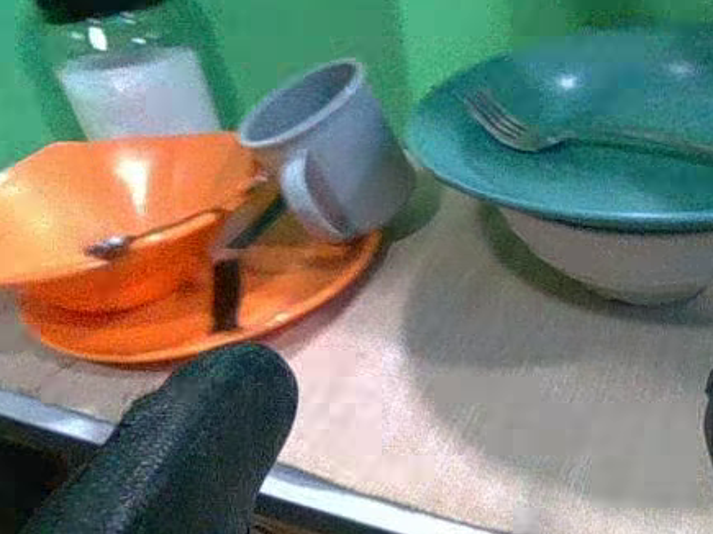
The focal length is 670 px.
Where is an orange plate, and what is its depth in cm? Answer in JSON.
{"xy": [294, 274], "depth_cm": 35.9}
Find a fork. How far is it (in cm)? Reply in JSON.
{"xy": [508, 128], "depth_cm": 33.1}
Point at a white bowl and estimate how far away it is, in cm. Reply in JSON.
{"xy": [654, 267], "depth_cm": 24.7}
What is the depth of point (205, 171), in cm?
40.1
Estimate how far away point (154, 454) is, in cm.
6.7
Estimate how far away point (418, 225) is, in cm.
38.8
